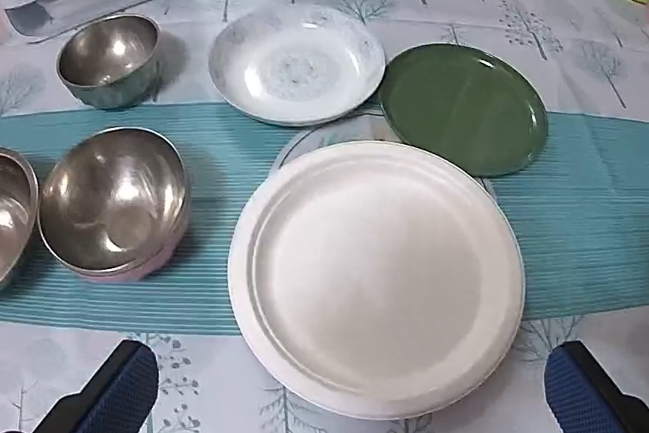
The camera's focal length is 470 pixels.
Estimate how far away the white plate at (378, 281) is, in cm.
36.2
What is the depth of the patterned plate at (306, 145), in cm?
45.3
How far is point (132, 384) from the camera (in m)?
0.095
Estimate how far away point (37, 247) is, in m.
0.351
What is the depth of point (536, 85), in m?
0.505
